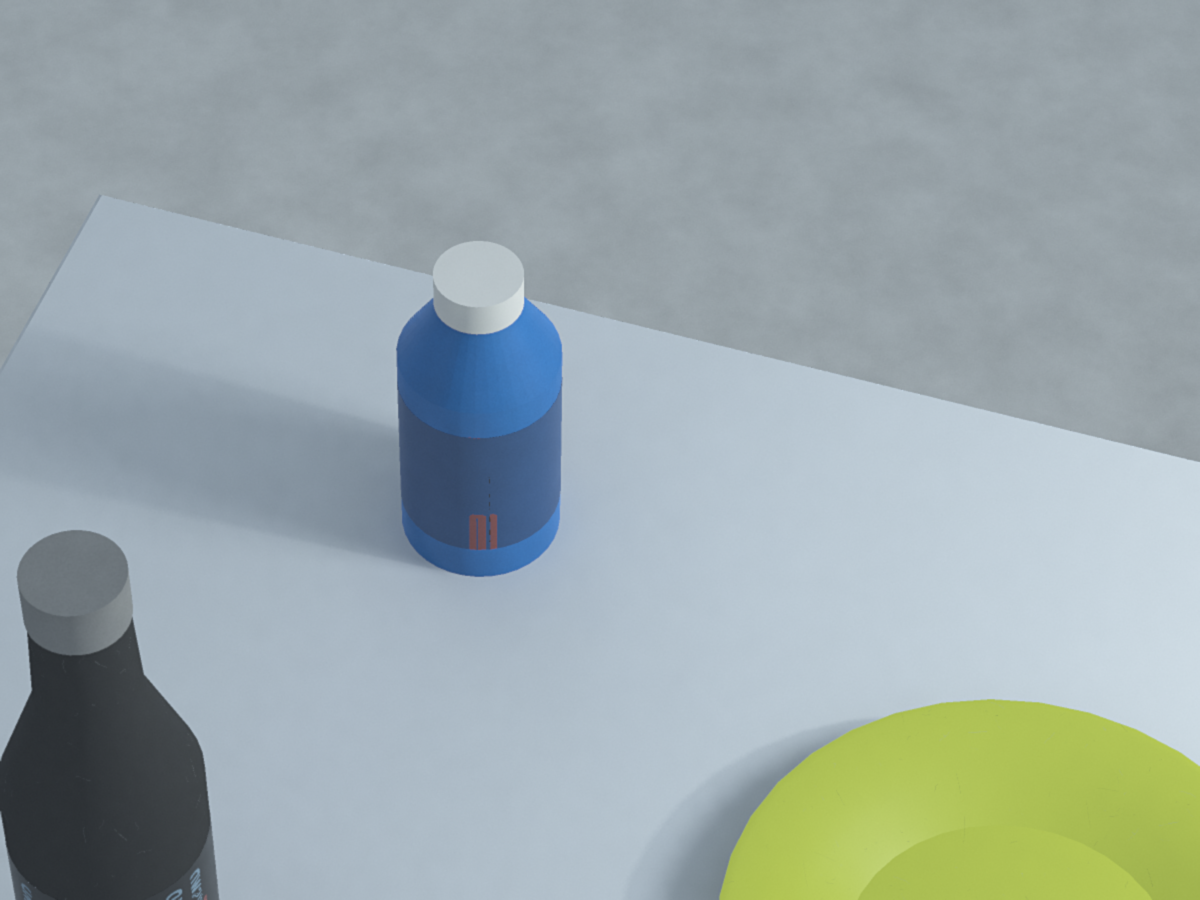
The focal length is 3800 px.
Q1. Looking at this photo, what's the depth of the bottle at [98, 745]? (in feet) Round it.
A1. Approximately 3 feet

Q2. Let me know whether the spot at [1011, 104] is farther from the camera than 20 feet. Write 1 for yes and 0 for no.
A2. 0

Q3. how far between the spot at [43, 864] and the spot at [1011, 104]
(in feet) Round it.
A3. Approximately 6 feet

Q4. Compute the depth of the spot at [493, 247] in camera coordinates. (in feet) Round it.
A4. Approximately 4 feet

